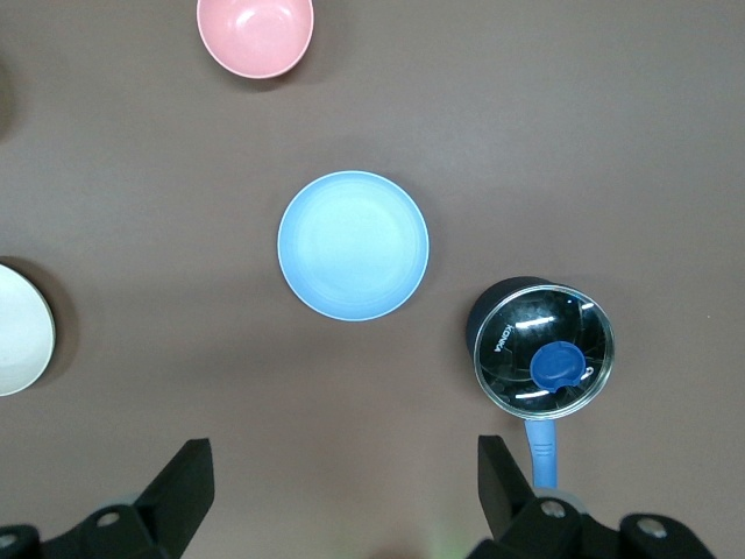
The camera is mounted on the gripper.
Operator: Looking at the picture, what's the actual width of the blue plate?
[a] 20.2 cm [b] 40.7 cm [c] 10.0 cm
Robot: a
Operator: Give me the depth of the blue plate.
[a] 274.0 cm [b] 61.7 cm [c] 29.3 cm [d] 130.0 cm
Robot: b
